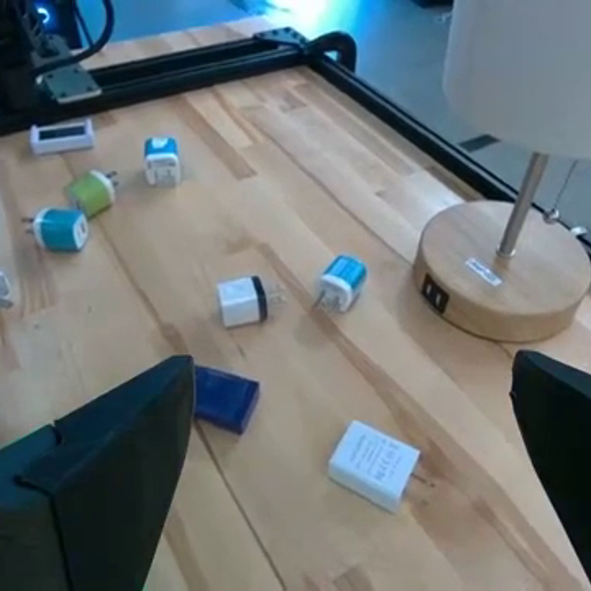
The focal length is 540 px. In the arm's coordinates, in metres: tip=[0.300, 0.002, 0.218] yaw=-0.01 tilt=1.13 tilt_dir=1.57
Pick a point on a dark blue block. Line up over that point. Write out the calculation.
Dark blue block: at (224, 399)
Going straight down, the gripper lands: below the picture
Gap right in the picture ~ -0.073 m
Gap up in the picture ~ 0.133 m
Picture right, in the arm's axes = (cos(yaw), sin(yaw)) = (cos(-0.01), sin(-0.01)) = (1.000, -0.010)
Picture up, in the arm's axes = (-sin(yaw), cos(yaw)) = (0.010, 1.000)
Move = gap right * picture right + gap up * picture up = -0.073 * (1.000, -0.010) + 0.133 * (0.010, 1.000) = (-0.072, 0.134) m
New position = tip + move = (0.300, 0.002) + (-0.072, 0.134) = (0.228, 0.136) m
Length of the move = sqrt((-0.072)**2 + 0.134**2) = 0.152 m
Lined up before moving (within 0.02 m)? 0.152 >= 0.02, so no
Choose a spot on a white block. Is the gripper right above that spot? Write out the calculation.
White block: at (371, 465)
Going straight down, the gripper lands: below the picture
Gap right in the picture ~ 0.020 m
Gap up in the picture ~ 0.087 m
Picture right, in the arm's axes = (cos(yaw), sin(yaw)) = (cos(-0.01), sin(-0.01)) = (1.000, -0.010)
Picture up, in the arm's axes = (-sin(yaw), cos(yaw)) = (0.010, 1.000)
Move = gap right * picture right + gap up * picture up = 0.020 * (1.000, -0.010) + 0.087 * (0.010, 1.000) = (0.021, 0.087) m
New position = tip + move = (0.300, 0.002) + (0.021, 0.087) = (0.321, 0.089) m
Length of the move = sqrt(0.021**2 + 0.087**2) = 0.089 m
Lined up (within 0.02 m)? 0.089 >= 0.02, so no
